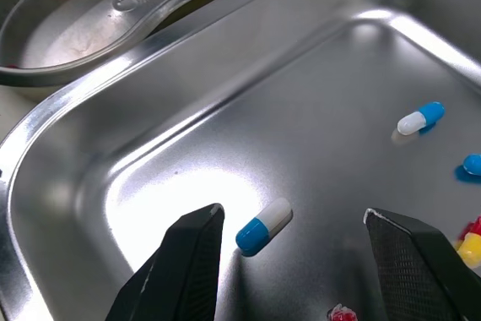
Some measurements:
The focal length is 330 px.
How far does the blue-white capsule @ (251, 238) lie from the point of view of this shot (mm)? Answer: 116
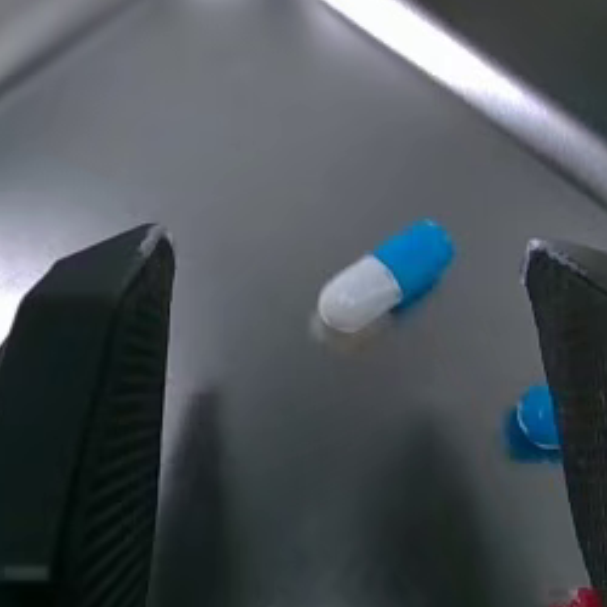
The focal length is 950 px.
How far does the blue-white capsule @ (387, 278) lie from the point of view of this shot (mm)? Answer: 124
